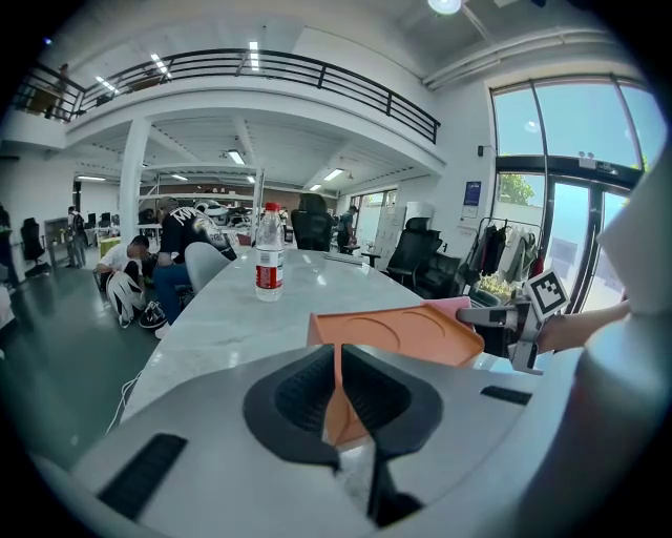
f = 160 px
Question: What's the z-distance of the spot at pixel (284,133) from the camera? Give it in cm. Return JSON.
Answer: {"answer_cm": 243}

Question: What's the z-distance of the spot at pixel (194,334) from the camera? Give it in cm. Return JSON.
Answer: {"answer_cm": 21}

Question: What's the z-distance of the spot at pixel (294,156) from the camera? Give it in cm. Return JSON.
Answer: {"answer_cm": 335}

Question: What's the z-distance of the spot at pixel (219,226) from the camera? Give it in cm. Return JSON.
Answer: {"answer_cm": 182}

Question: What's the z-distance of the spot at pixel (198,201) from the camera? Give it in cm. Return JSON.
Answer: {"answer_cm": 167}

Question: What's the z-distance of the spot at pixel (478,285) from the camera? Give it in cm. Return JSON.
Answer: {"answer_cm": 227}

